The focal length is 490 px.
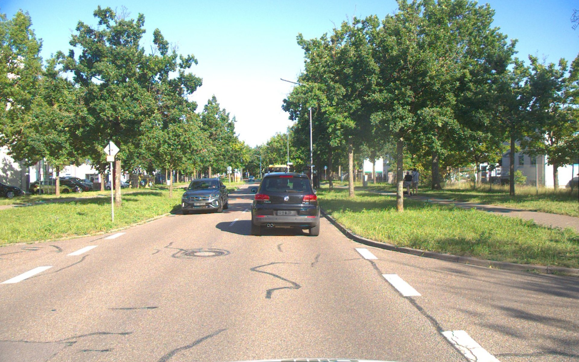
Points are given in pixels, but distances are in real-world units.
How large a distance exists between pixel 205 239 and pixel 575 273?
8.18 meters

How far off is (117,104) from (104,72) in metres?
1.45

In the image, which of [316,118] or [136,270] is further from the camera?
[316,118]

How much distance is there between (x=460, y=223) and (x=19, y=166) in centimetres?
4744

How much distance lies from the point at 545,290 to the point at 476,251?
2.87m

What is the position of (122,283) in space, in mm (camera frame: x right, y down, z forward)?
(-2576, 1504, 7294)

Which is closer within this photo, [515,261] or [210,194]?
[515,261]

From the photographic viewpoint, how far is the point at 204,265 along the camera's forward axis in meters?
8.61

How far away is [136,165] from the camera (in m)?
61.5

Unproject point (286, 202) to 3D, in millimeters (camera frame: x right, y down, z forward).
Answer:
(-187, 566, 12037)

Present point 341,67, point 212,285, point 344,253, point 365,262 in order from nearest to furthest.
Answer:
point 212,285 < point 365,262 < point 344,253 < point 341,67

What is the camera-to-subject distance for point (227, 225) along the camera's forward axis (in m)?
15.9

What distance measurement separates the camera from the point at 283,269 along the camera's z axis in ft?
27.5

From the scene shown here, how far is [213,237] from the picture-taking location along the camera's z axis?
1259 cm

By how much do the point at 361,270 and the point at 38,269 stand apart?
19.0ft

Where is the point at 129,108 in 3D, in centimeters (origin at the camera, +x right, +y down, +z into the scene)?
(-754, -302, 2229)

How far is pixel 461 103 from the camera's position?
16518 millimetres

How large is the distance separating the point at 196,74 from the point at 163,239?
43.7ft

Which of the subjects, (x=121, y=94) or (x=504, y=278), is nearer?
(x=504, y=278)

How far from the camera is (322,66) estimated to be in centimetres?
1626

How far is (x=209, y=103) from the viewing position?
59.7m

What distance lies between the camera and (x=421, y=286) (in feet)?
23.2

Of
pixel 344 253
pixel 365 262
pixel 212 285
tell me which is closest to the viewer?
pixel 212 285
